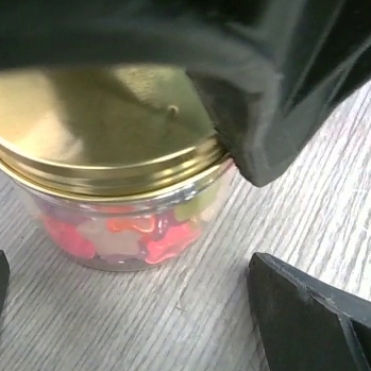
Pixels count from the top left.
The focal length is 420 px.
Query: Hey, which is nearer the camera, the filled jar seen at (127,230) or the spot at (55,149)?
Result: The spot at (55,149), I think.
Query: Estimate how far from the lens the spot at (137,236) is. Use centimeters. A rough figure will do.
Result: Looks like 12 centimeters.
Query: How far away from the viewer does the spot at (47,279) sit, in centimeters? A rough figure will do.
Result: That's 15 centimeters.
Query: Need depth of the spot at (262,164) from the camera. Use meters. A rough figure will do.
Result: Its depth is about 0.10 meters.
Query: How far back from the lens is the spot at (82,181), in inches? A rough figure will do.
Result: It's 4 inches away.
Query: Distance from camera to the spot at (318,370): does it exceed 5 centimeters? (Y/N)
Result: Y
